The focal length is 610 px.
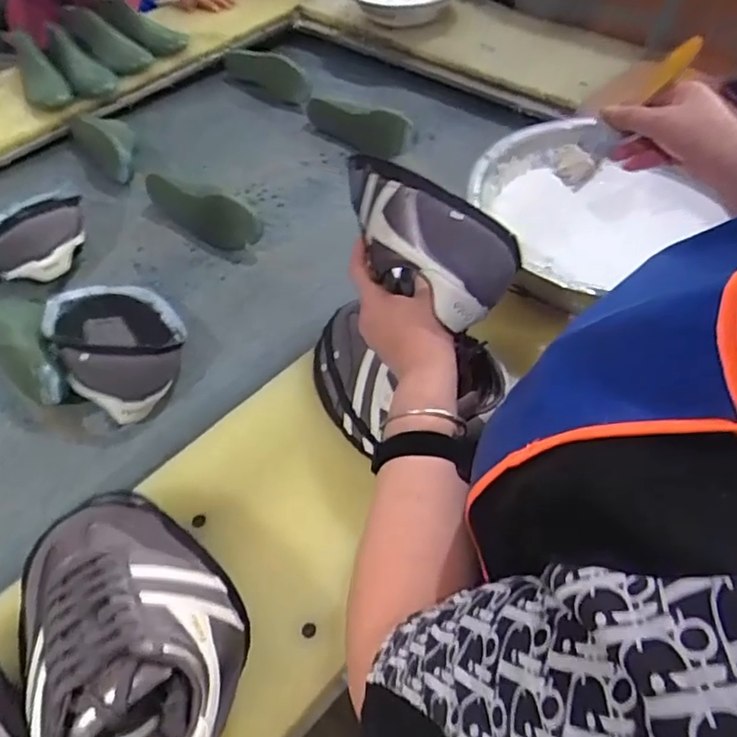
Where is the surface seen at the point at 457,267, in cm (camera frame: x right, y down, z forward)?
(7.0, -8.0, 48.0)

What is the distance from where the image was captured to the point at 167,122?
1176 millimetres

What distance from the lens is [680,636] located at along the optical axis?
152 millimetres

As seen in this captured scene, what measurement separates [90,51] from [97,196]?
1.412 feet

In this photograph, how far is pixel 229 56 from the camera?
1.252m

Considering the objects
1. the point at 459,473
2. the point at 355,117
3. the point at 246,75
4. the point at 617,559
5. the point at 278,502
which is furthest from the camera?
the point at 246,75

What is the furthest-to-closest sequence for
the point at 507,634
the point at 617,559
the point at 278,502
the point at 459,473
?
the point at 278,502 → the point at 459,473 → the point at 507,634 → the point at 617,559

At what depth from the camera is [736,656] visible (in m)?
0.142

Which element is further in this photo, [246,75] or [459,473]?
[246,75]

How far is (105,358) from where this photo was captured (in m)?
0.670

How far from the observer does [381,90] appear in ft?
4.013

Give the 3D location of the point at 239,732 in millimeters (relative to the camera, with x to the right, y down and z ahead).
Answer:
(-98, 277, 461)

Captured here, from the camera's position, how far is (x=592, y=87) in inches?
43.39

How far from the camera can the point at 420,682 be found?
0.839 ft

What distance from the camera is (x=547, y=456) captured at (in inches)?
10.02

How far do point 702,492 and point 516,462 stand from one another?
10.6 centimetres

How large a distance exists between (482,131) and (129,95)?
69.5cm

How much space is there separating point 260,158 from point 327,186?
0.195 meters

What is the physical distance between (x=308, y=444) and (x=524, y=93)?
833 mm

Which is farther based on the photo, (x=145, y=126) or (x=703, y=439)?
(x=145, y=126)

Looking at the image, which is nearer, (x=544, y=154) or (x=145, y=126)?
(x=544, y=154)

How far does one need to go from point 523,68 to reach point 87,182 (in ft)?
2.679

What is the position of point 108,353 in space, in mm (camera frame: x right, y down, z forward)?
(-287, -16, 670)
